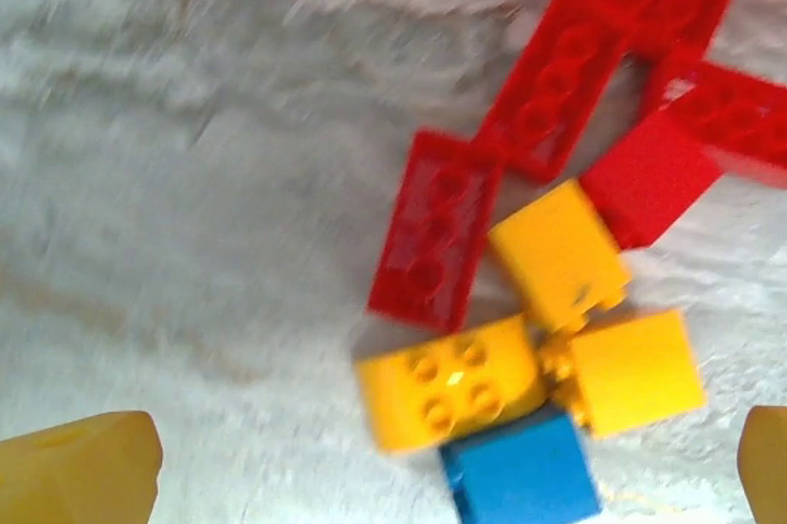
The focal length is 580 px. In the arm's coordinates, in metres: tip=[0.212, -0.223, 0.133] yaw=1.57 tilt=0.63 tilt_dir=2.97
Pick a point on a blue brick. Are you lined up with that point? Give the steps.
Blue brick: pixel (520, 478)
Spot straight below the gripper: (410, 384)
Gap right in the picture ≈ 0.033 m
Gap up in the picture ≈ -0.027 m
Picture right, in the arm's axes = (cos(yaw), sin(yaw)) = (cos(1.57), sin(1.57)) = (0.001, 1.000)
Picture up, in the arm's axes = (-sin(yaw), cos(yaw)) = (-1.000, 0.001)
Move = gap right × picture right + gap up × picture up = 0.033 × (0.001, 1.000) + (-0.027) × (-1.000, 0.001) = (0.027, 0.033) m
New position = tip + move = (0.212, -0.223) + (0.027, 0.033) = (0.239, -0.190) m
Length of the move = √(0.027² + 0.033²) = 0.043 m
Lined up (within 0.02 m)? 0.043 ≥ 0.02, so no
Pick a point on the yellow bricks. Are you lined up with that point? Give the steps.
Yellow bricks: pixel (446, 381)
Spot straight below the gripper: (410, 384)
Gap right in the picture ≈ 0.012 m
Gap up in the picture ≈ 0.001 m
Picture right, in the arm's axes = (cos(yaw), sin(yaw)) = (cos(1.57), sin(1.57)) = (0.001, 1.000)
Picture up, in the arm's axes = (-sin(yaw), cos(yaw)) = (-1.000, 0.001)
Move = gap right × picture right + gap up × picture up = 0.012 × (0.001, 1.000) + 0.001 × (-1.000, 0.001) = (-0.001, 0.012) m
New position = tip + move = (0.212, -0.223) + (-0.001, 0.012) = (0.211, -0.211) m
Length of the move = √((-0.001)² + 0.012²) = 0.012 m
Lined up (within 0.02 m)? 0.012 < 0.02, so yes
